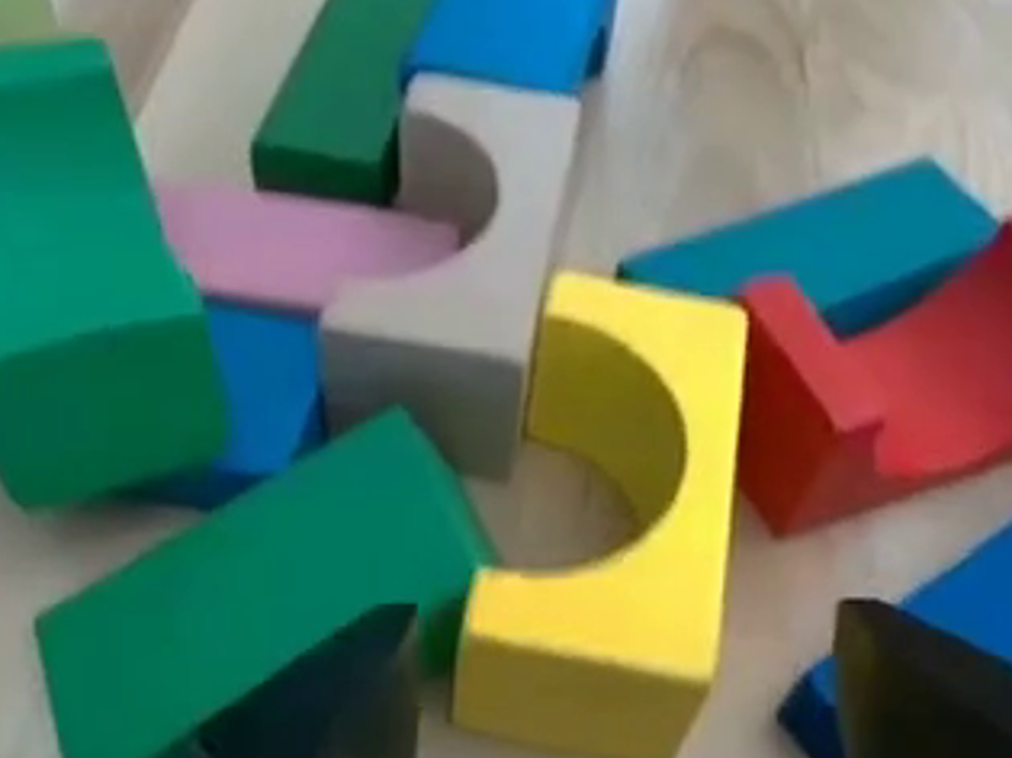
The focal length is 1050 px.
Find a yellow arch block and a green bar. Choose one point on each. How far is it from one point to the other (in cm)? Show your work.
Yellow arch block: pixel (589, 656), depth ≈ 11.8 cm
Green bar: pixel (322, 146), depth ≈ 18.5 cm
Offset across the image ≈ 8.9 cm
Depth offset = 18.5 − 11.8 = 6.7 cm
Straight-line distance = √(offset across the image² + depth offset²) = √(8.9² + 6.7²) = 11.1 cm
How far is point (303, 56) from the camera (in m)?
0.20
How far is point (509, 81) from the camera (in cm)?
17.9
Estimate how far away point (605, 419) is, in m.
0.15
